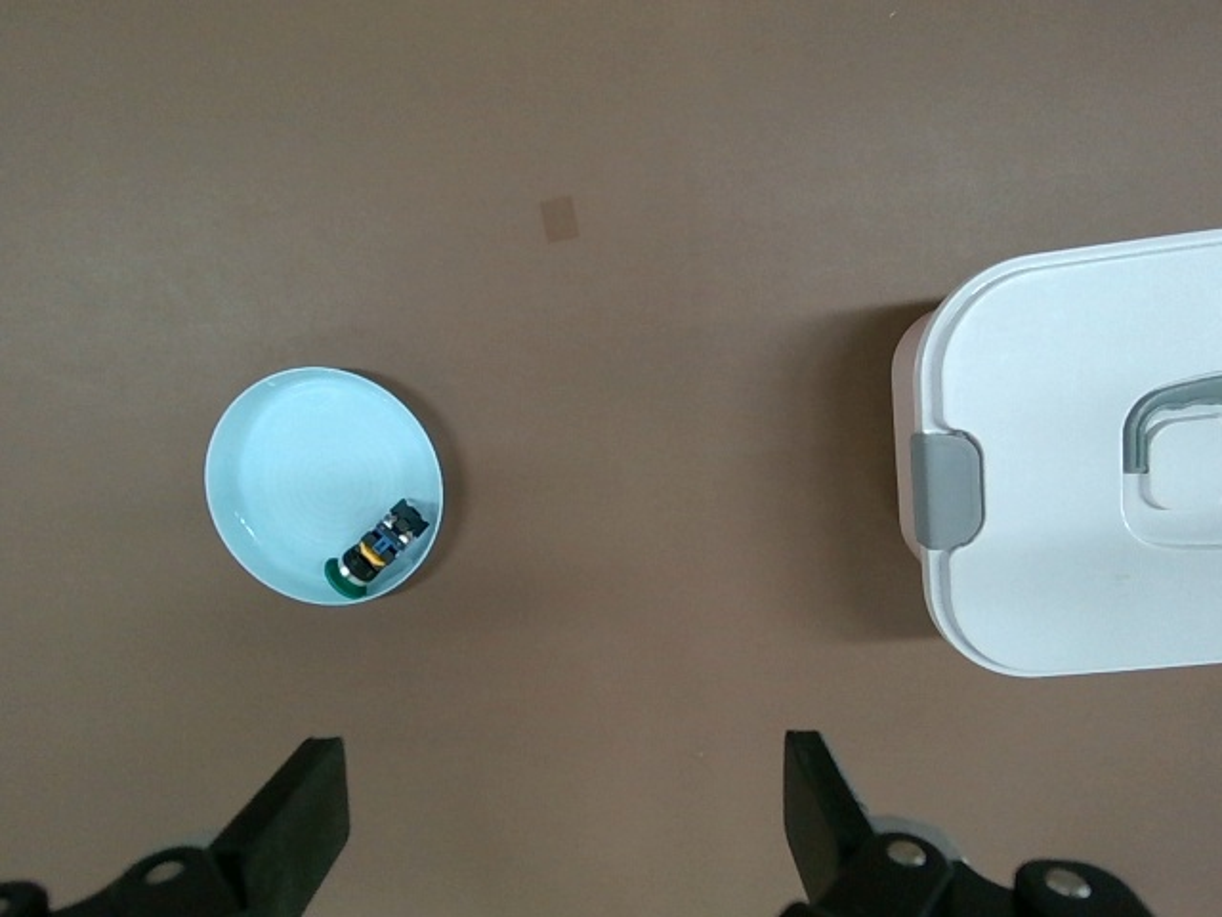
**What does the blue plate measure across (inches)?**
Close to 7.4 in.

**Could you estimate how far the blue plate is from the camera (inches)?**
Somewhere near 22.6 in.

